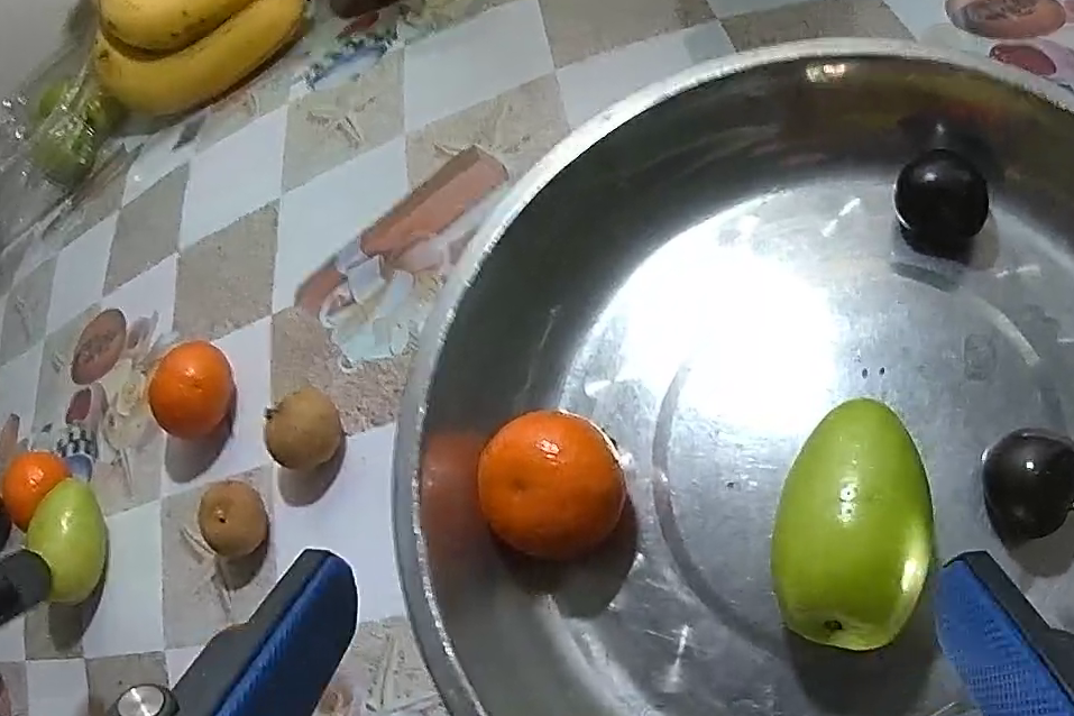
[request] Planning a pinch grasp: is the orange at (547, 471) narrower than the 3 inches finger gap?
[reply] yes
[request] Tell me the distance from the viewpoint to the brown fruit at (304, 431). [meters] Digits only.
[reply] 0.194
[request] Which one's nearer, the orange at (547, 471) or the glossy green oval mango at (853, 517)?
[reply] glossy green oval mango
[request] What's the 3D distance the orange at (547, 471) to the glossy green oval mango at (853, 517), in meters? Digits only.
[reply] 0.070
